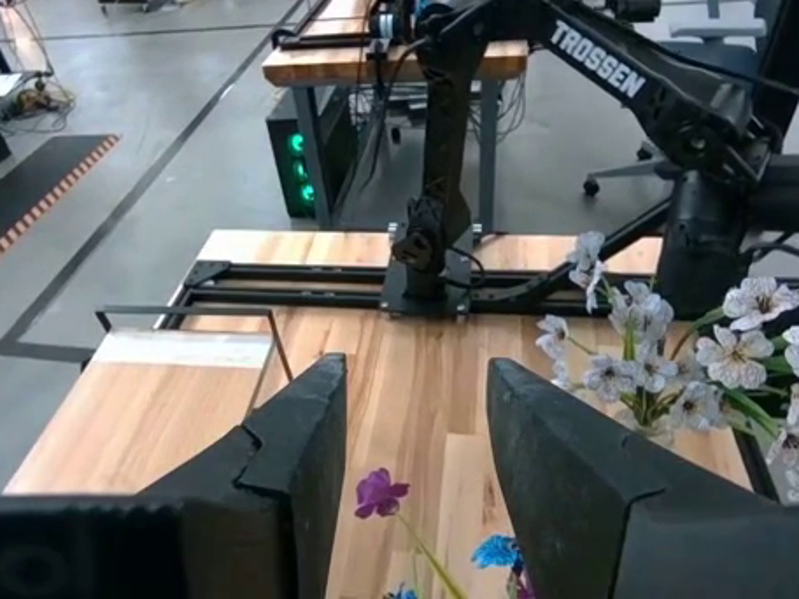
the purple flower @ (382, 493) relative to gripper	left 0 centimetres / down 19 centimetres / forward 19 centimetres
